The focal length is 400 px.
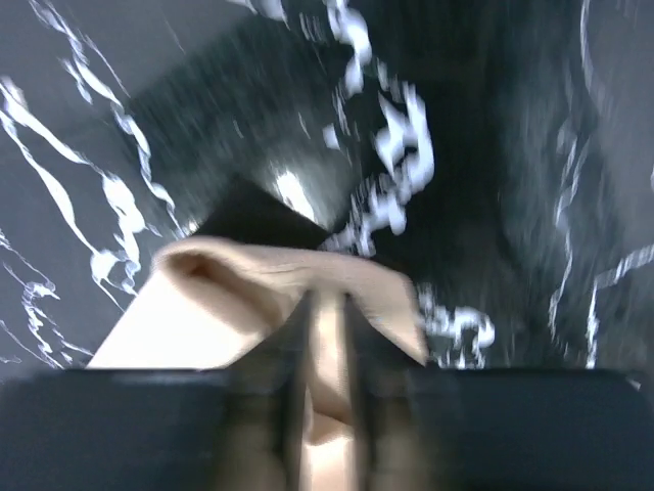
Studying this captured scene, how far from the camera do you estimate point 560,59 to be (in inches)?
4.01

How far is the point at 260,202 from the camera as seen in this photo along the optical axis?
0.457 ft

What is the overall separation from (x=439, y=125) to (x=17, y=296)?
8.09 inches

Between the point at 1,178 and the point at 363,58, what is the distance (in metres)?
0.149

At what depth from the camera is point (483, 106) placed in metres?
0.111

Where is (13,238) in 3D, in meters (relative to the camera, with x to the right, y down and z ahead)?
(-0.138, -0.005, 0.172)

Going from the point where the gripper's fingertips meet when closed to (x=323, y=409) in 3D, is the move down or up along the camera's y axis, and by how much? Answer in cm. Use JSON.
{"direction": "down", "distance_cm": 4.2}

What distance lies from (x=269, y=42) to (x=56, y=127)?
0.086 m

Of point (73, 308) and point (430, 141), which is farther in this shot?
point (73, 308)

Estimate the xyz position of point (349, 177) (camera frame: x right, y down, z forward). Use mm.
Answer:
(6, -23, 128)

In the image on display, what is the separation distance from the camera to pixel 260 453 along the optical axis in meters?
0.070

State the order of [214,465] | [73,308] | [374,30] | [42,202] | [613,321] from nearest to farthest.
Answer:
1. [214,465]
2. [374,30]
3. [613,321]
4. [42,202]
5. [73,308]

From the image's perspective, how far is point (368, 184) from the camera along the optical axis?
12.8 cm

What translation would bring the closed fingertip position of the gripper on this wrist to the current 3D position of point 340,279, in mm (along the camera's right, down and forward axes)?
(5, -9, -13)

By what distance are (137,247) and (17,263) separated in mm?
67

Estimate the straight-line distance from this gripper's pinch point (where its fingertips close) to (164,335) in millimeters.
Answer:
73

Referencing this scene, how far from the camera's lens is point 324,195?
5.24 inches

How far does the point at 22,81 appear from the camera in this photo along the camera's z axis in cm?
13.5

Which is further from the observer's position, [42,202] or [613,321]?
[42,202]

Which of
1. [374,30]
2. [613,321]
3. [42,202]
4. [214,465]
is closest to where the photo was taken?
[214,465]

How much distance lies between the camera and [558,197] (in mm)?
119

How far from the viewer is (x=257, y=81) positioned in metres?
0.119

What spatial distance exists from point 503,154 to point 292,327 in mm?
79

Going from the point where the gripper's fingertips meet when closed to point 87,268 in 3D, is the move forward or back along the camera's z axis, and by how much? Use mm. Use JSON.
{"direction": "forward", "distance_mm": 23}

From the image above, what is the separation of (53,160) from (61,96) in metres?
0.026

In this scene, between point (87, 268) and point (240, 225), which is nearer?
point (240, 225)

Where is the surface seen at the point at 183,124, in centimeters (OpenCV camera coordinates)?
(-4.8, -4.1, 13.1)
